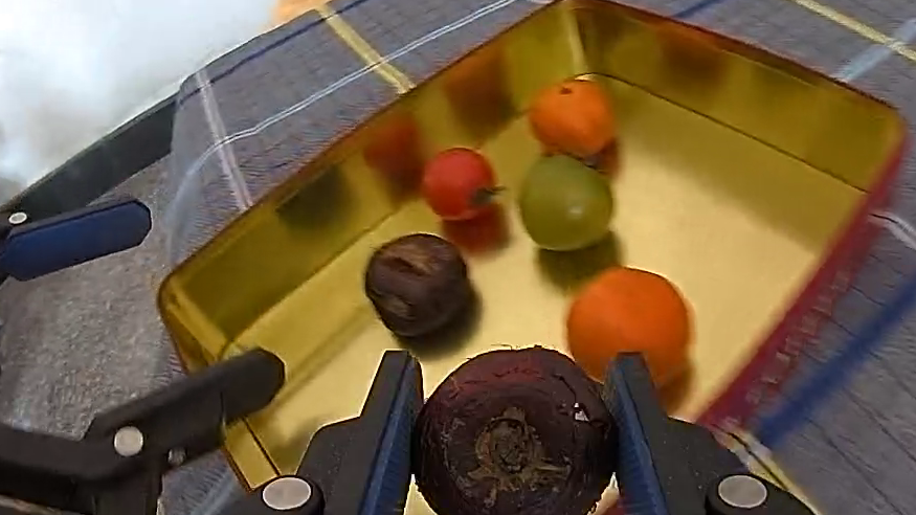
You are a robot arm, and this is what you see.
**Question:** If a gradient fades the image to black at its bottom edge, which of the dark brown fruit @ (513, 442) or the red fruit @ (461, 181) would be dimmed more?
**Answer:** the dark brown fruit

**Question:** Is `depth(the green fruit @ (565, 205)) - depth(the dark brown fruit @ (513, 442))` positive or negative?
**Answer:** positive

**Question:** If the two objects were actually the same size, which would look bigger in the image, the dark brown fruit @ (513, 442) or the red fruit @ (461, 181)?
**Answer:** the dark brown fruit

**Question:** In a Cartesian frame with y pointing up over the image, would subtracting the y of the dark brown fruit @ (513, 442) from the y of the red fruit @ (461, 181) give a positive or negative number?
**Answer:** positive

